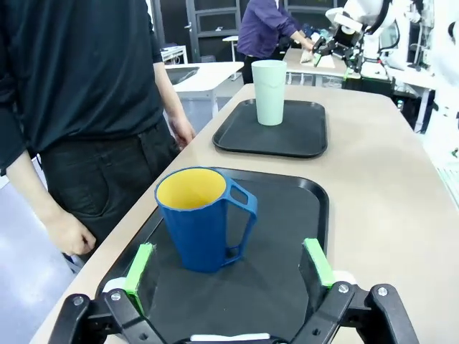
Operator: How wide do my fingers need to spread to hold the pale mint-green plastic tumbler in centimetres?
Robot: It's about 7.0 centimeters across.
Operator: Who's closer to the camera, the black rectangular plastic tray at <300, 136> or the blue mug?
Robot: That would be the blue mug.
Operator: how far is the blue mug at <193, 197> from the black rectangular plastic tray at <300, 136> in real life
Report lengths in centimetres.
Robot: roughly 38.5 centimeters
